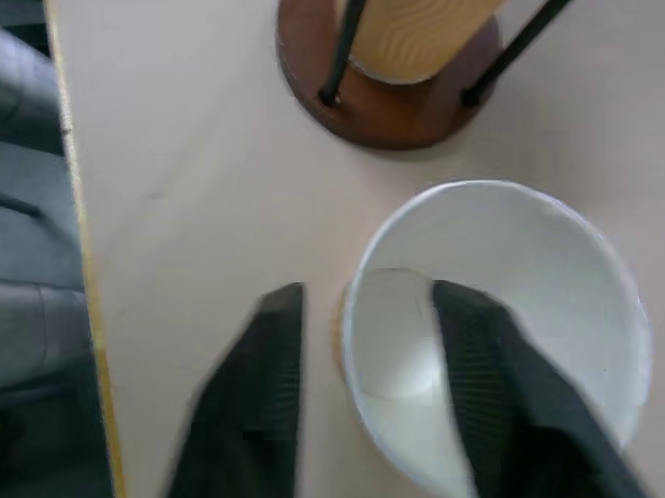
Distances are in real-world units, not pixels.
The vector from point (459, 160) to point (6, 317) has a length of 34 cm.
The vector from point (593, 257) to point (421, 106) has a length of 11 cm.
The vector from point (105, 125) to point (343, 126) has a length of 10 cm.
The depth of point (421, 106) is 19 cm.
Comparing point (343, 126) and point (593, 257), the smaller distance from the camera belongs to point (593, 257).
